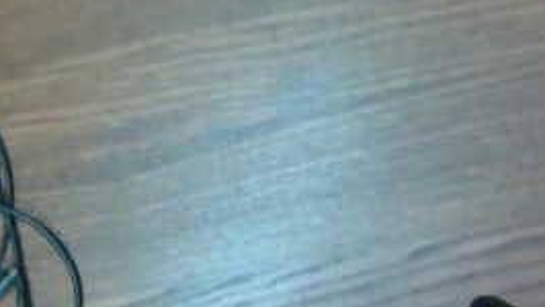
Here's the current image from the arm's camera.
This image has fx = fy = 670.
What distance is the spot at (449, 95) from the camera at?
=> Approximately 16.7 inches.
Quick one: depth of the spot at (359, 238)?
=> Approximately 16.3 inches.
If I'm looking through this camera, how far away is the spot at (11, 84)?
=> Approximately 17.7 inches.
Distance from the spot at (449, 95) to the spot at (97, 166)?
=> Approximately 8.8 inches.
